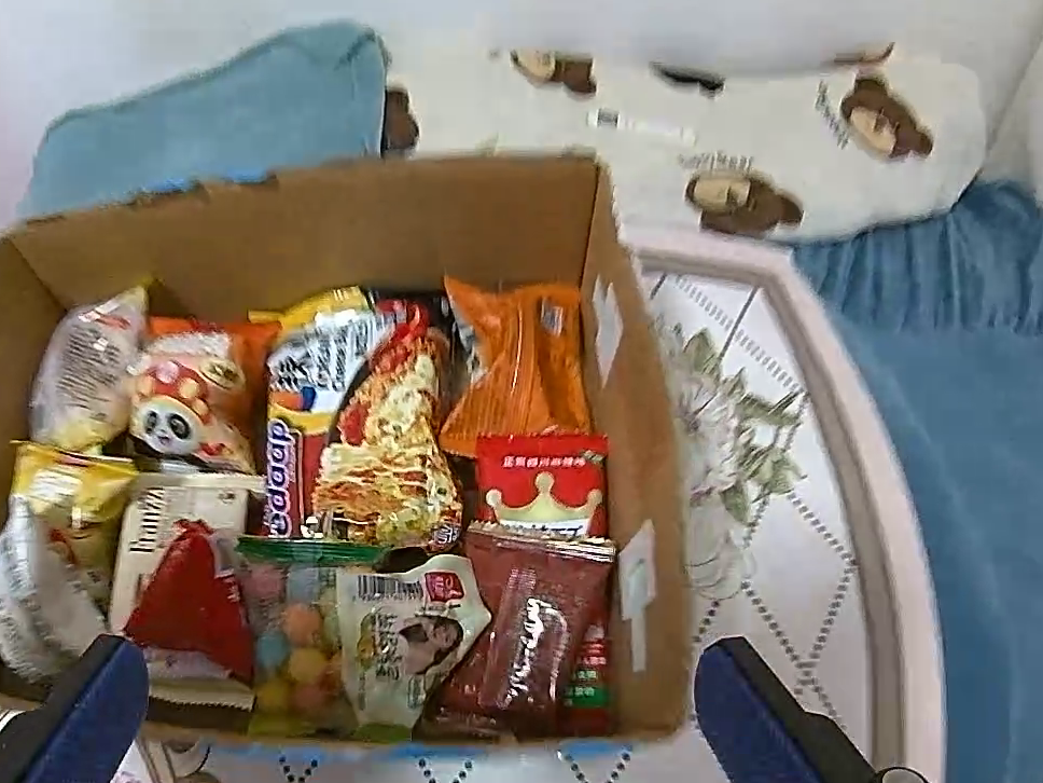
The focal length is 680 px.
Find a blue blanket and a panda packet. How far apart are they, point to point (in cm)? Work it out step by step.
Blue blanket: pixel (964, 314), depth ≈ 68.7 cm
Panda packet: pixel (198, 378), depth ≈ 31.1 cm
Difference in the image plane ≈ 86.1 cm
Depth difference = 68.7 - 31.1 = 37.6 cm
Distance = √(difference in the image plane² + depth difference²) = √(86.1² + 37.6²) = 94.0 cm
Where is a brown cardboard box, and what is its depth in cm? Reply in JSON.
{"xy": [498, 222], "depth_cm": 30.3}
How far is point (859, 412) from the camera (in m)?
0.309
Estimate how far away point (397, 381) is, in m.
0.304
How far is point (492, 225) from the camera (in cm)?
30.6
